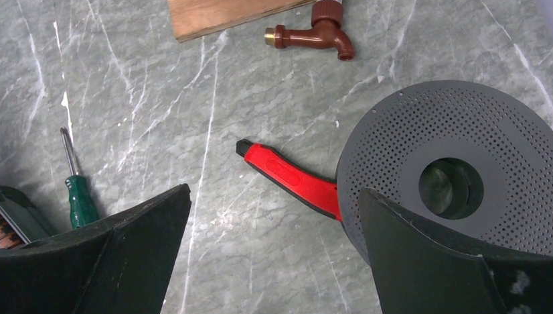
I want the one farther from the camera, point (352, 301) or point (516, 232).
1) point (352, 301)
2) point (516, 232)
1) point (352, 301)
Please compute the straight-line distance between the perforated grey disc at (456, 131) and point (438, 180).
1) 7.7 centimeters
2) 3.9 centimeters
1) 7.7 centimeters
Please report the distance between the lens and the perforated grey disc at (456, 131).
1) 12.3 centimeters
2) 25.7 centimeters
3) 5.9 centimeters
2) 25.7 centimeters
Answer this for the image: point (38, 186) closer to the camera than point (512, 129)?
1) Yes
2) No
2) No
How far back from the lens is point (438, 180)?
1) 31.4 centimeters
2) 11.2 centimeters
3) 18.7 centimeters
1) 31.4 centimeters
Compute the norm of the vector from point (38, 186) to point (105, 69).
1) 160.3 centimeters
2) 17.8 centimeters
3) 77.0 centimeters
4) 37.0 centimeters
2) 17.8 centimeters
